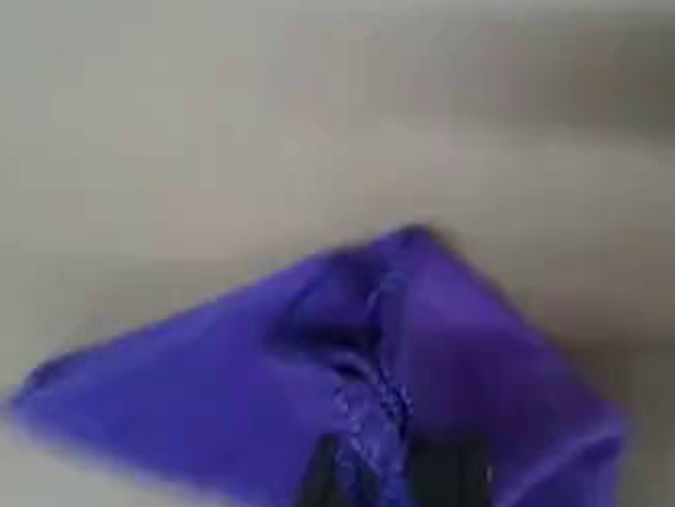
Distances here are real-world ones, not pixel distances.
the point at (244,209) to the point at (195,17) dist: 0.056 meters
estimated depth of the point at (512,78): 0.196 meters
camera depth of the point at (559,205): 0.203 meters
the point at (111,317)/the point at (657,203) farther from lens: The point at (111,317)
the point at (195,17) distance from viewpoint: 0.225 meters
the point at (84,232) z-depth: 0.269 meters
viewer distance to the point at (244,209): 0.242 meters
